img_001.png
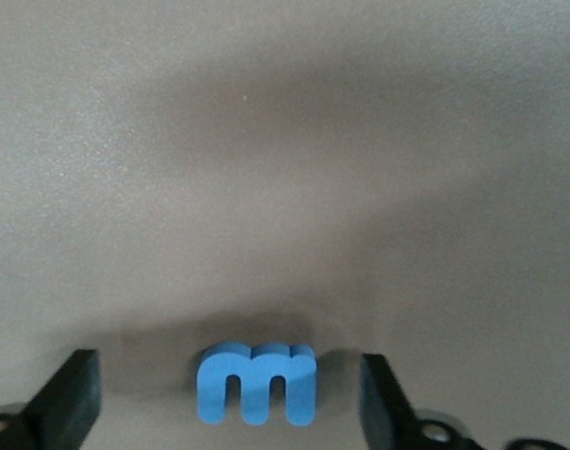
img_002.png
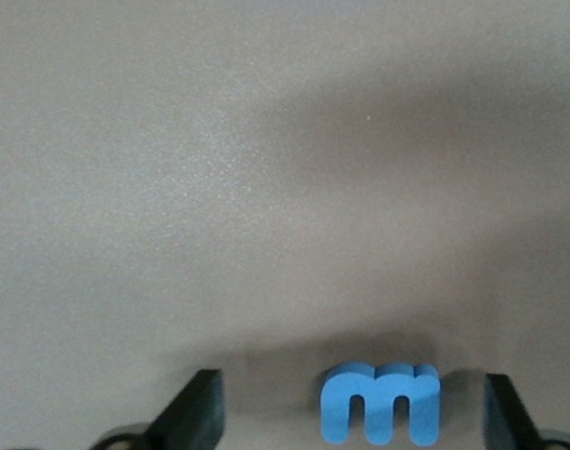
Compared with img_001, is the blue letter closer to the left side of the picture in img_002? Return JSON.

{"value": "no"}

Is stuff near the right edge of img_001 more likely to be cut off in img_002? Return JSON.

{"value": "yes"}

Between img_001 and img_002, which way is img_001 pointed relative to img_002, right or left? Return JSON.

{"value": "right"}

